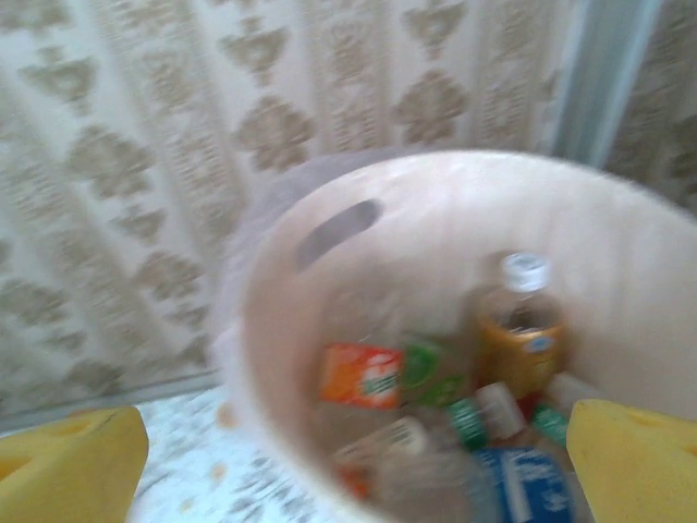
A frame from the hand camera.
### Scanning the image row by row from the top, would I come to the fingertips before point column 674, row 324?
no

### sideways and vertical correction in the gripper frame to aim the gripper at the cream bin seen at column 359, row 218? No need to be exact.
right 1 cm, down 4 cm

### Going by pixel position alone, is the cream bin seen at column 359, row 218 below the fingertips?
no

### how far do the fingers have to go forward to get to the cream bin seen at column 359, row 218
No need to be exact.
24 cm

